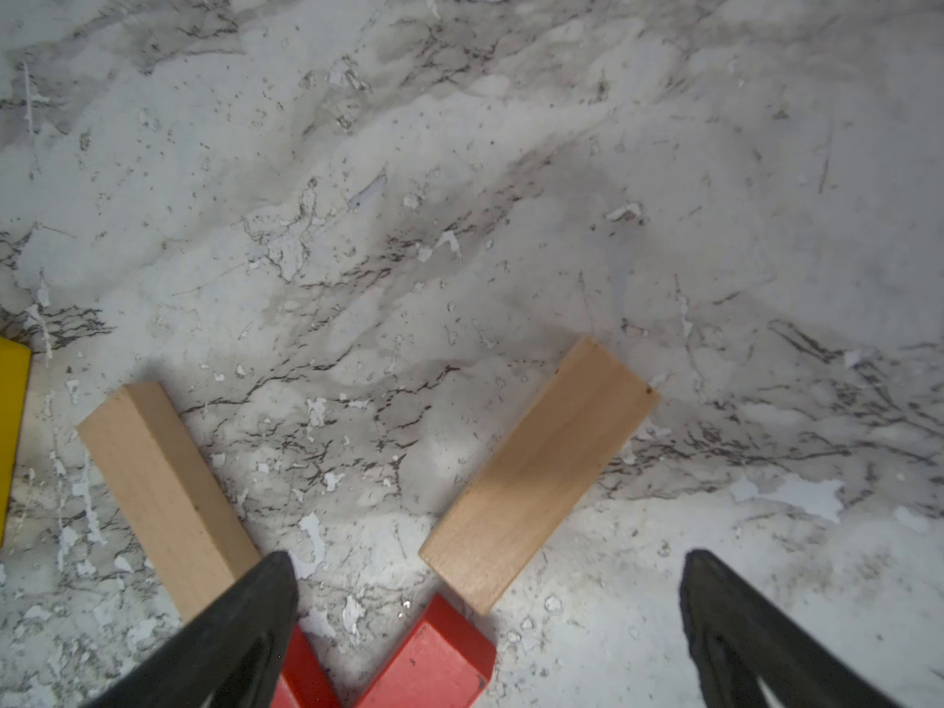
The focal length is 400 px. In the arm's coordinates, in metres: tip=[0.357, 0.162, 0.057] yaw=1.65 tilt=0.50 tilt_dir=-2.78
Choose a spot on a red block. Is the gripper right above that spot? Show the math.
Red block: at (437, 672)
Spot straight below the gripper: (496, 518)
Offset right in the picture ≈ -0.019 m
Offset up in the picture ≈ -0.050 m
Picture right, in the arm's axes = (cos(yaw), sin(yaw)) = (cos(1.65), sin(1.65)) = (-0.079, 0.997)
Picture up, in the arm's axes = (-sin(yaw), cos(yaw)) = (-0.997, -0.079)
Move = offset right × picture right + offset up × picture up = -0.019 × (-0.079, 0.997) + (-0.050) × (-0.997, -0.079) = (0.051, -0.015) m
Goal = tip + move = (0.357, 0.162) + (0.051, -0.015) = (0.408, 0.147) m
Length of the move = √(0.051² + (-0.015)²) = 0.053 m
Lined up (within 0.02 m)? 0.053 ≥ 0.02, so no
